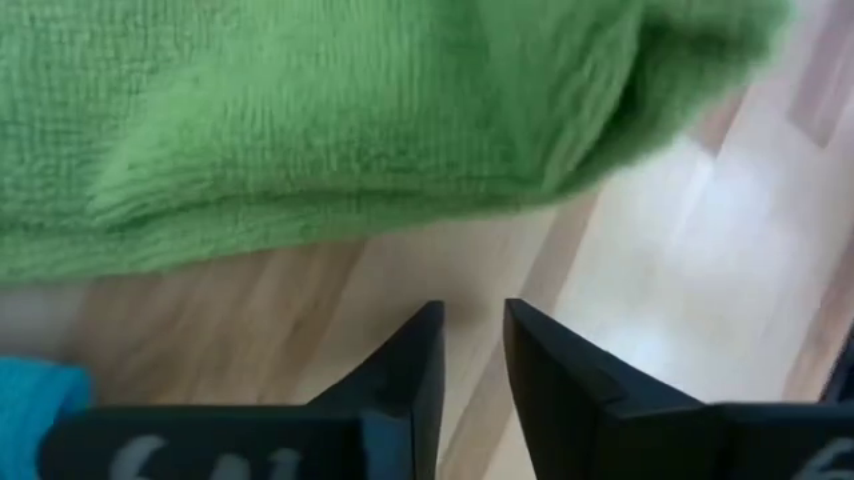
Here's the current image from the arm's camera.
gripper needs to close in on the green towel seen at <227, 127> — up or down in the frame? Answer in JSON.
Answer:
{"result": "up"}
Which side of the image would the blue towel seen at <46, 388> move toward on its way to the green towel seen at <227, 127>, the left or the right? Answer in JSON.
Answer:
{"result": "right"}
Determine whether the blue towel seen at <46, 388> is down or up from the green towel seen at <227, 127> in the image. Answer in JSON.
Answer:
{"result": "down"}
